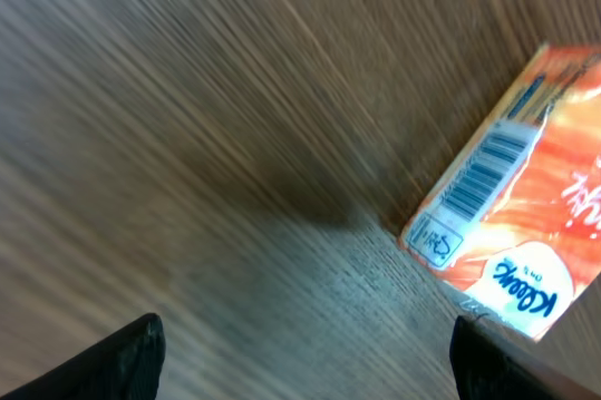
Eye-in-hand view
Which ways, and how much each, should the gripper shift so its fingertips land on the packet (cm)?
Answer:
Right 6.1 cm, up 3.2 cm and forward 1.4 cm.
